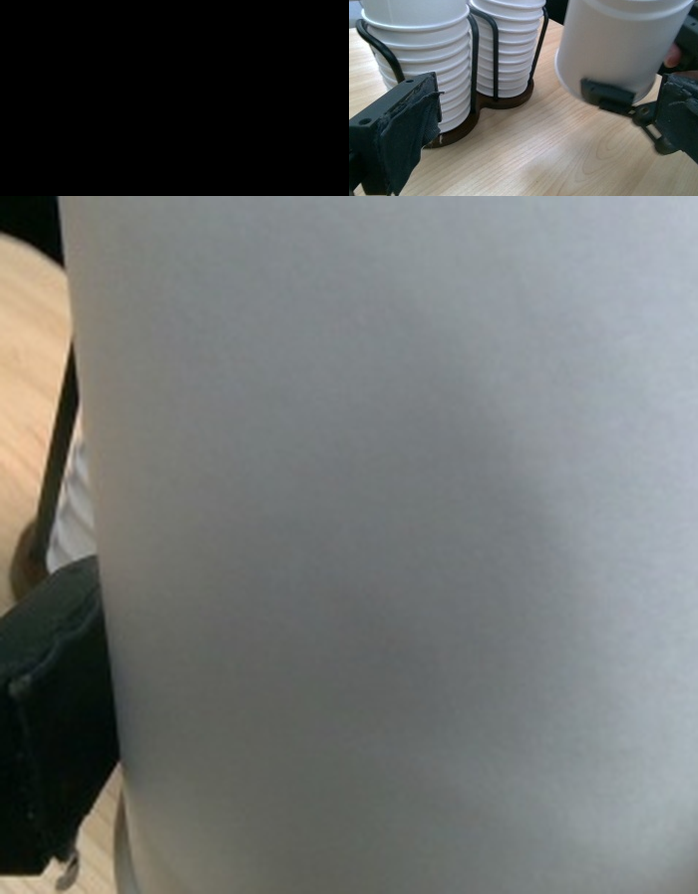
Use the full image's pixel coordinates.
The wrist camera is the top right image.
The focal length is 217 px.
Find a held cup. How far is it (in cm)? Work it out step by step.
Pixel: (623, 32)
Endpoints: (567, 10), (676, 35)
Span in pixels = sqrt((676 - 567)**2 + (35 - 10)**2) = 112 px
Actual span ~ 7.2 cm
Distance = focal length * actual span / span in pixels = 217 * 7.2 / 112 = 14.0 cm
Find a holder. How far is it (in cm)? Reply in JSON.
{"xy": [485, 100], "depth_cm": 29.4}
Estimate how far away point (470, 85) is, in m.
0.246
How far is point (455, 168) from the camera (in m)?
0.224
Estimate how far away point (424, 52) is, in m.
0.175
